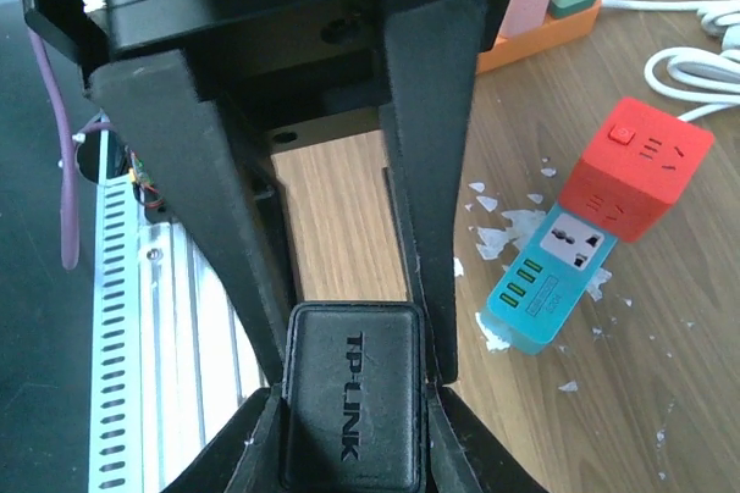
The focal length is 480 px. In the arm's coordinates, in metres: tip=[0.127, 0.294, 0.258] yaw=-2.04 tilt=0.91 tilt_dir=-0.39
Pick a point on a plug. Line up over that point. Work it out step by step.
Plug: pixel (635, 169)
Spot straight below the gripper: (353, 413)
Gap right in the image ≈ 0.157 m
Gap up in the image ≈ 0.155 m
Image right, in the arm's axes = (cos(yaw), sin(yaw)) = (cos(-2.04), sin(-2.04)) = (-0.452, -0.892)
Image up, in the arm's axes = (-sin(yaw), cos(yaw)) = (0.892, -0.452)
Move = gap right · image right + gap up · image up = 0.157 · (-0.452, -0.892) + 0.155 · (0.892, -0.452) = (0.067, -0.210) m
Goal = tip + move = (0.127, 0.294) + (0.067, -0.210) = (0.194, 0.084) m
Distance to move = √(0.067² + (-0.210)²) = 0.220 m
Lined up before the move (within 0.02 m)? 0.220 ≥ 0.02, so no
